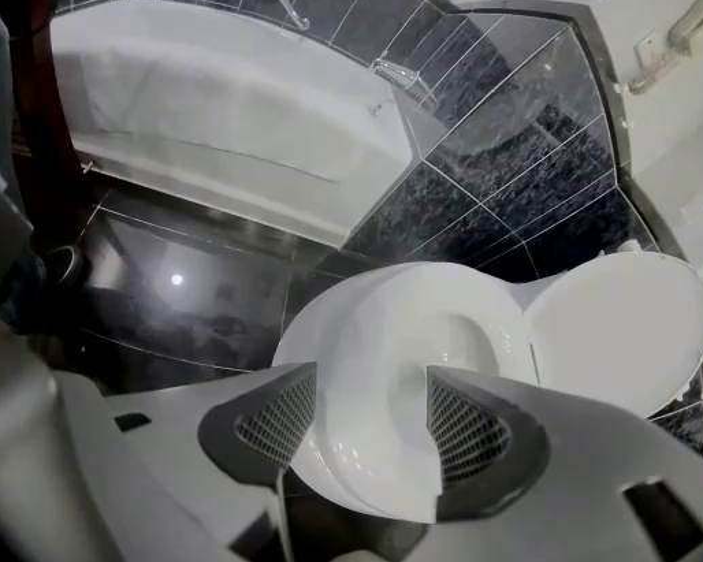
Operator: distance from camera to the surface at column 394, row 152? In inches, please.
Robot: ~16.4 inches
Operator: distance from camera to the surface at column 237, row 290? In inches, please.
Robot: ~20.4 inches
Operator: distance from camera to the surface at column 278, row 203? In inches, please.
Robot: ~21.6 inches
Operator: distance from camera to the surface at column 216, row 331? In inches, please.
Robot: ~18.3 inches
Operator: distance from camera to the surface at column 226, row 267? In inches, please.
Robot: ~20.4 inches
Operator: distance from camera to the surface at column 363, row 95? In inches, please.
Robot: ~22.6 inches
